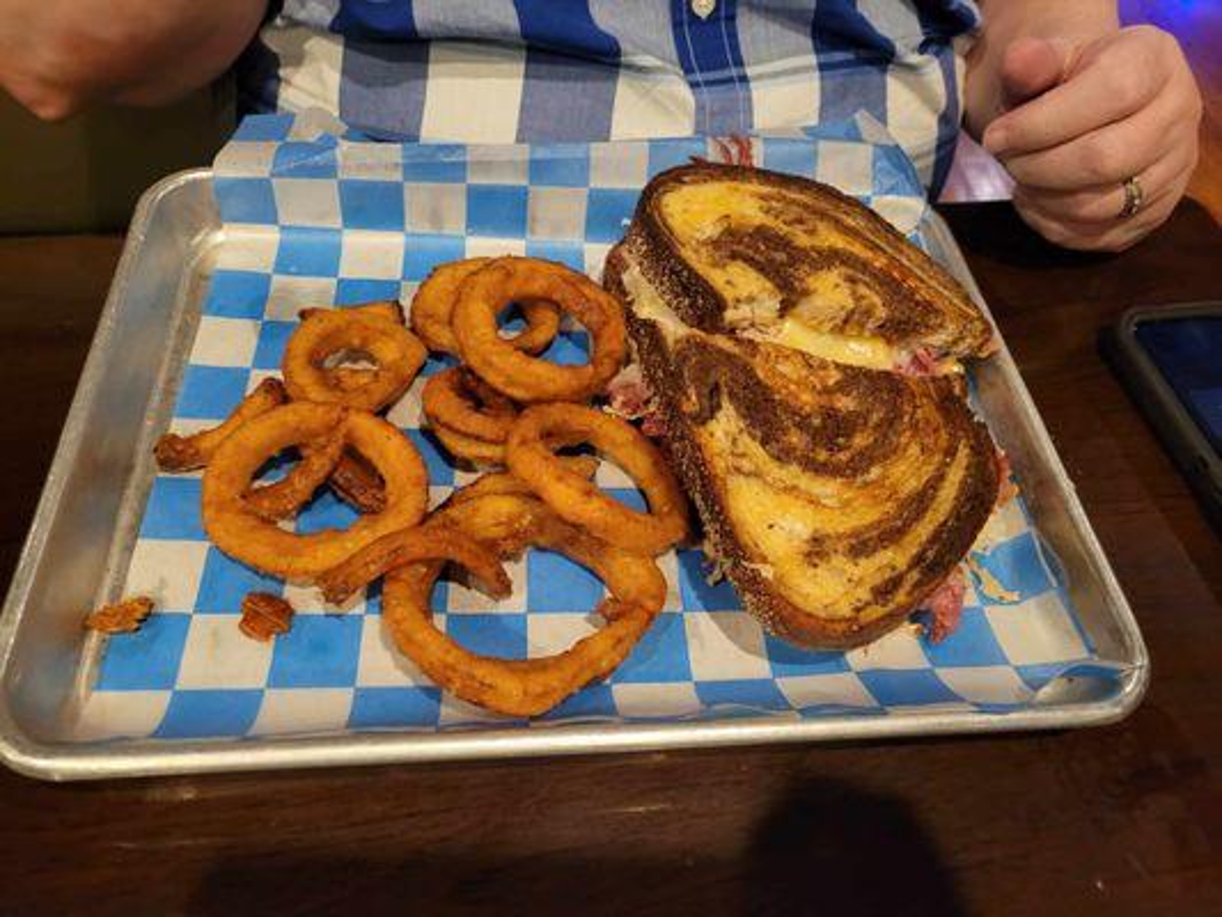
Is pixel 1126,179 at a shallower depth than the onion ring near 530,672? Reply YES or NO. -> NO.
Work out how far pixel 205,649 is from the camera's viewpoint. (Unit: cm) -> 41.4 cm.
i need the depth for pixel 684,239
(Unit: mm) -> 491 mm.
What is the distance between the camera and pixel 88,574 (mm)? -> 424 mm.
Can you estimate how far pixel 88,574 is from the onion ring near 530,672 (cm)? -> 14.6 cm.
